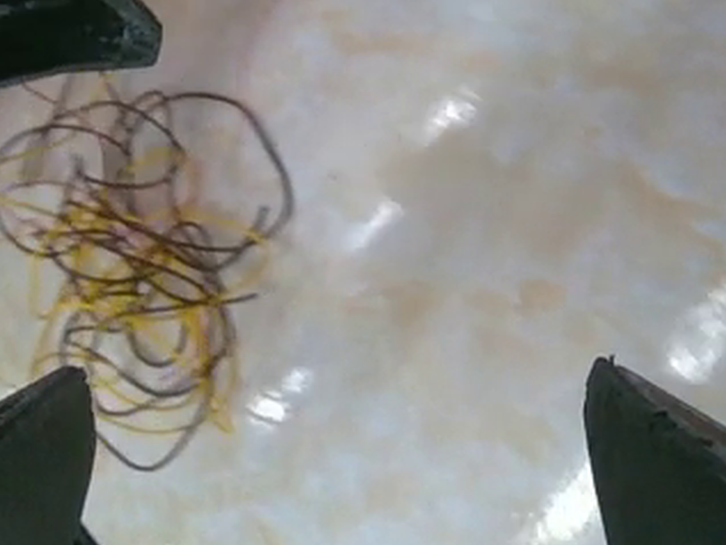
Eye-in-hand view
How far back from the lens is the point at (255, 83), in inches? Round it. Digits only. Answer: 15
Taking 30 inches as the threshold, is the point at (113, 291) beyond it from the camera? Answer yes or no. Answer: no
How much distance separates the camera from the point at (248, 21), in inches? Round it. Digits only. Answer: 15
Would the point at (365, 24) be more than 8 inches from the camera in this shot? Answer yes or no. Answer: yes
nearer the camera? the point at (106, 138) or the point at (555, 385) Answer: point at (555, 385)
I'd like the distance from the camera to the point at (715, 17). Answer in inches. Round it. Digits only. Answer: 11
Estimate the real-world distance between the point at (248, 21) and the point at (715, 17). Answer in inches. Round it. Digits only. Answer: 7
